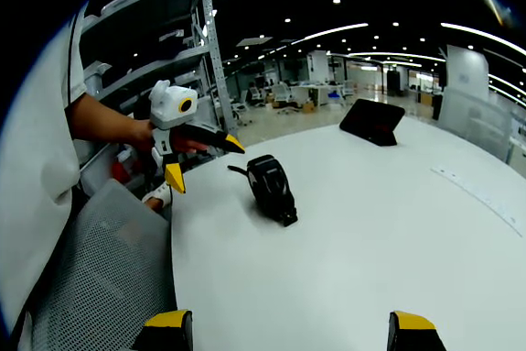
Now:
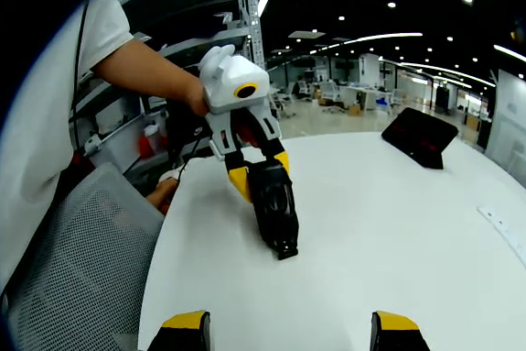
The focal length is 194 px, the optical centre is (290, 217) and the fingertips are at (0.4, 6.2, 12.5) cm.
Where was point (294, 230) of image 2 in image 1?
[291, 203]
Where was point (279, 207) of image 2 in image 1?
[280, 186]
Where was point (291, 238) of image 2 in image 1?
[291, 209]
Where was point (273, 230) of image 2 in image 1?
[276, 205]
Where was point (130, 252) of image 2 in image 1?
[147, 255]
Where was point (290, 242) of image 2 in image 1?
[291, 212]
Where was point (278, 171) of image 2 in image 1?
[272, 162]
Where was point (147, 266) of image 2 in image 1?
[164, 265]
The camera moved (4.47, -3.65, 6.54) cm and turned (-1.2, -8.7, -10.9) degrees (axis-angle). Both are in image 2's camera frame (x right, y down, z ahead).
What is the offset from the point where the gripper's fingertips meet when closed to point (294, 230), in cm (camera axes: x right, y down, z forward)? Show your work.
Same point in image 1: (291, 203)
Lens distortion: small
Corrected for the turn = (291, 203) rotated by (1.2, 8.7, 10.9) degrees = (324, 202)
Parallax in x = 324 − 294 = 30 px
Pixels from centre = 324 − 290 = 34 px
Depth = (focal length × move right − pixels from centre × move ahead) ÷ parallax = (194 × 4.47 − 34 × 6.54) ÷ 30 = (867.18 − 222.36) ÷ 30 = 644.82 ÷ 30 = 21.5 cm
Right of the camera = (x − centre x) × depth ÷ focal length = (294 − 290) × 21.5 ÷ 194 = 0.4 cm
Down from the camera = (y − centre y) × depth ÷ focal length = (230 − 217) × 21.5 ÷ 194 = 1.4 cm
From the fingertips = (right, down, depth) − fingertips = (0.4, 1.4, 21.5) − (0.4, 6.2, 12.5) = (0.0, -4.8, 9.0) cm
If I closed now, would that point be between the fingertips? no
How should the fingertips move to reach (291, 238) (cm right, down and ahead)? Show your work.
Same point in image 1: (291, 209)
Lens distortion: small
Corrected for the turn = (291, 209) rotated by (1.2, 8.7, 10.9) degrees = (322, 208)
Parallax in x = 322 − 291 = 31 px
Pixels from centre = 322 − 290 = 32 px
Depth = (focal length × move right − pixels from centre × move ahead) ÷ parallax = (194 × 4.47 − 32 × 6.54) ÷ 31 = (867.18 − 209.28) ÷ 31 = 657.9 ÷ 31 = 21.2 cm
Right of the camera = (x − centre x) × depth ÷ focal length = (291 − 290) × 21.2 ÷ 194 = 0.1 cm
Down from the camera = (y − centre y) × depth ÷ focal length = (238 − 217) × 21.2 ÷ 194 = 2.3 cm
From the fingertips = (right, down, depth) − fingertips = (0.1, 2.3, 21.2) − (0.4, 6.2, 12.5) = (-0.3, -3.9, 8.7) cm
If I closed now, would that point be between the fingertips? no
